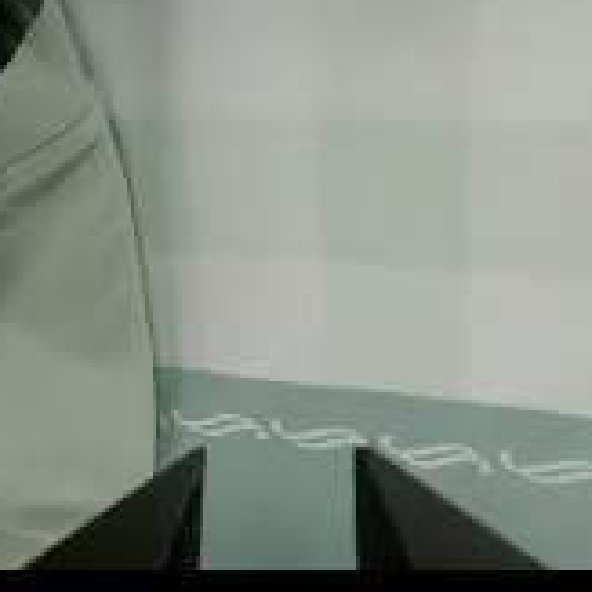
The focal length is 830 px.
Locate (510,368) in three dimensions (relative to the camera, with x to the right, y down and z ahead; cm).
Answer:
(6.0, 2.1, 23.7)

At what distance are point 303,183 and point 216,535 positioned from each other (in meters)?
0.131

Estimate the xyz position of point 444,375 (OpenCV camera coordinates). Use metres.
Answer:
(0.043, 0.023, 0.243)

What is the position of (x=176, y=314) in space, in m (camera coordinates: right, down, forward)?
(-0.038, 0.006, 0.265)

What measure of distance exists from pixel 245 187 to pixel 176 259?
0.034m

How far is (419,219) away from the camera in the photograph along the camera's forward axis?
23.1cm

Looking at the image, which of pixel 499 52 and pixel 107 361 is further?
pixel 107 361

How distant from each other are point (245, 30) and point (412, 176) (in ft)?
0.198

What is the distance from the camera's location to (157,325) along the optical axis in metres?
0.268

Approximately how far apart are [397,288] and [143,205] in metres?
0.082

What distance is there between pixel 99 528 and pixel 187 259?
0.125m

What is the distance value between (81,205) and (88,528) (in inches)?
5.52

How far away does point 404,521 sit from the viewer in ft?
0.501

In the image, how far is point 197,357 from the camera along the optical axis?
0.267 metres

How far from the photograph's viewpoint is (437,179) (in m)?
0.226

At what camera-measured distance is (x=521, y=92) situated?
0.696 feet

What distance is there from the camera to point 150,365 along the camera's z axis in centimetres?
27.2

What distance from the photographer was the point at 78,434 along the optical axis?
11.59 inches

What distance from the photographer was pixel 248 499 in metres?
0.280
